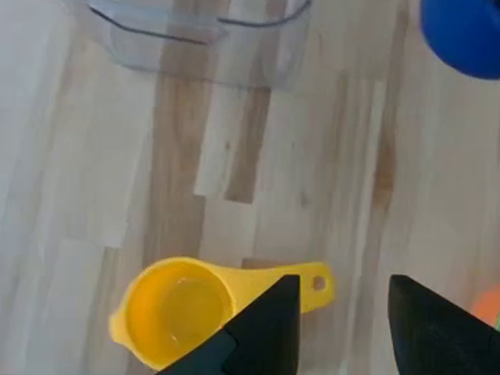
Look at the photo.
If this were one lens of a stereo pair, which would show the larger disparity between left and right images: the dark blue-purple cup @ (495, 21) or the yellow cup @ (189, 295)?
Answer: The dark blue-purple cup.
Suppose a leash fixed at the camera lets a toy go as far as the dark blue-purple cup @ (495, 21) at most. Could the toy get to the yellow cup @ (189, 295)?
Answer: No.
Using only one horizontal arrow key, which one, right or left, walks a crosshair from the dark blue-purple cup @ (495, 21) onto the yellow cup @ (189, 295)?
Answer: Left.
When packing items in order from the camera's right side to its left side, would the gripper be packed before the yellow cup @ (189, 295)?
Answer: Yes.
